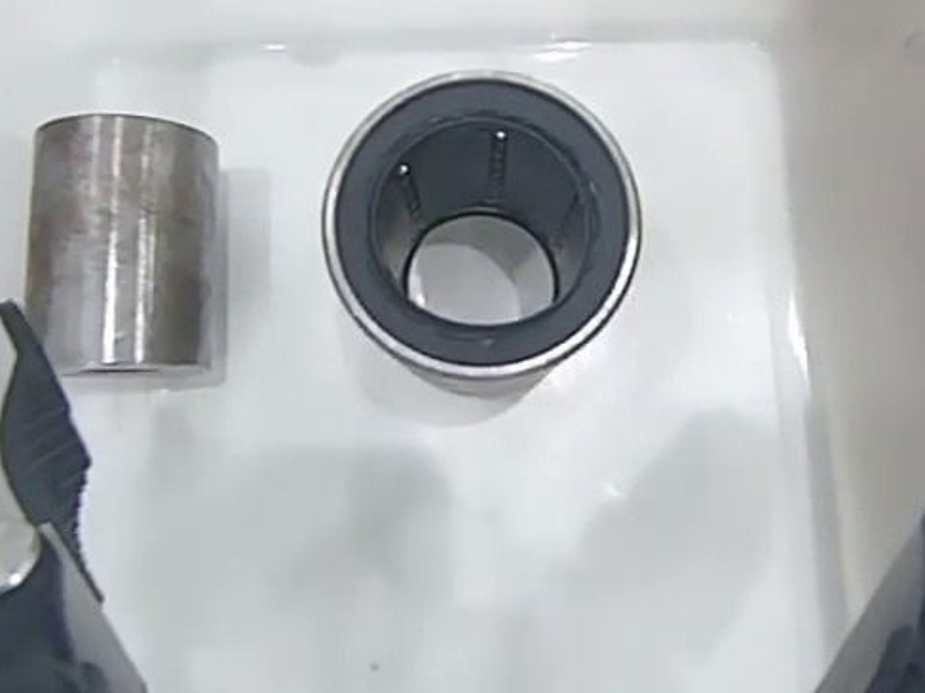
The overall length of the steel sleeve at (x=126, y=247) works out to 5.2 cm.
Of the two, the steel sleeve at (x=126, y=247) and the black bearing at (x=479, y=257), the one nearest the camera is the steel sleeve.
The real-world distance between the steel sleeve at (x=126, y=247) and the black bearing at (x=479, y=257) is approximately 7.7 cm.
